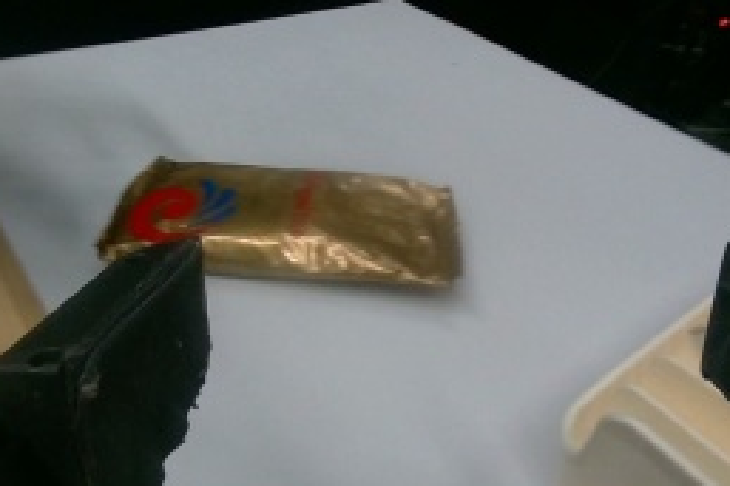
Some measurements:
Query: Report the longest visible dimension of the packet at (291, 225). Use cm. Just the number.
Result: 19.7
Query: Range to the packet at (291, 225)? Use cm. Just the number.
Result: 34.1
